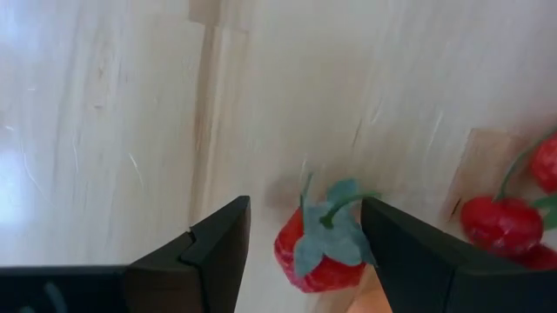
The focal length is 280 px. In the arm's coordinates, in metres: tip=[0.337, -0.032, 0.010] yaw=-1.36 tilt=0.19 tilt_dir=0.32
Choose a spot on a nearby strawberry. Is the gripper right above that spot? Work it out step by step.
Nearby strawberry: pixel (321, 252)
Spot straight below the gripper: (306, 208)
Offset right in the image ≈ 0.004 m
Offset up in the image ≈ -0.012 m
Image right, in the arm's axes = (cos(yaw), sin(yaw)) = (cos(-1.36), sin(-1.36)) = (0.209, -0.978)
Image up, in the arm's axes = (-sin(yaw), cos(yaw)) = (0.978, 0.209)
Move = offset right × image right + offset up × image up = 0.004 × (0.209, -0.978) + (-0.012) × (0.978, 0.209) = (-0.011, -0.006) m
Target = tip + move = (0.337, -0.032) + (-0.011, -0.006) = (0.326, -0.038) m
Distance to move = √((-0.011)² + (-0.006)²) = 0.013 m
Lined up (within 0.02 m)? 0.013 < 0.02, so yes
